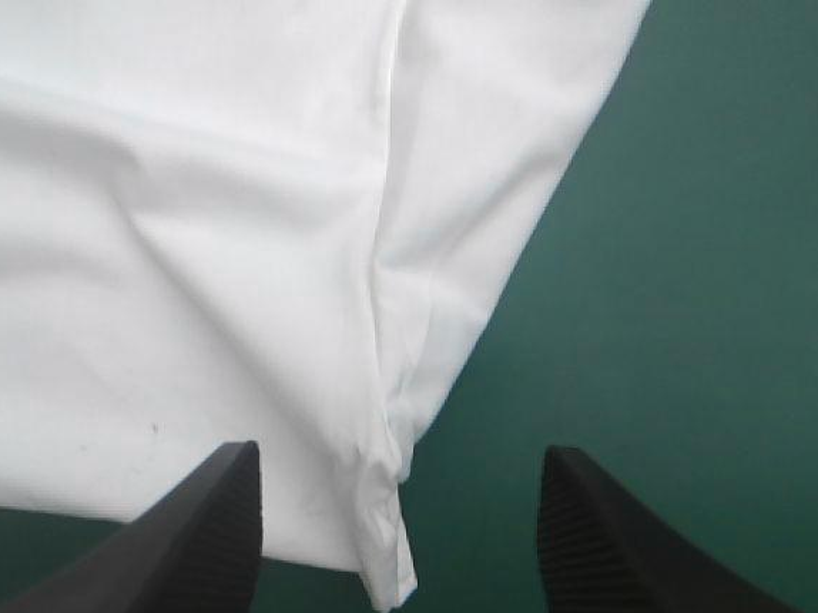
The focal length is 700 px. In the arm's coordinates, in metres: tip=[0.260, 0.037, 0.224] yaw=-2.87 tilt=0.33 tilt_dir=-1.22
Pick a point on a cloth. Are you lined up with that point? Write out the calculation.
Cloth: pixel (234, 220)
Where the gripper would land: (405, 381)
Offset right in the image ≈ -0.065 m
Offset up in the image ≈ 0.058 m
Image right, in the arm's axes = (cos(yaw), sin(yaw)) = (cos(-2.87), sin(-2.87)) = (-0.963, -0.268)
Image up, in the arm's axes = (-sin(yaw), cos(yaw)) = (0.268, -0.963)
Move = offset right × image right + offset up × image up = -0.065 × (-0.963, -0.268) + 0.058 × (0.268, -0.963) = (0.078, -0.038) m
Target = tip + move = (0.260, 0.037) + (0.078, -0.038) = (0.338, -0.001) m
Distance to move = √(0.078² + (-0.038)²) = 0.087 m
Lined up (within 0.02 m)? 0.087 ≥ 0.02, so no
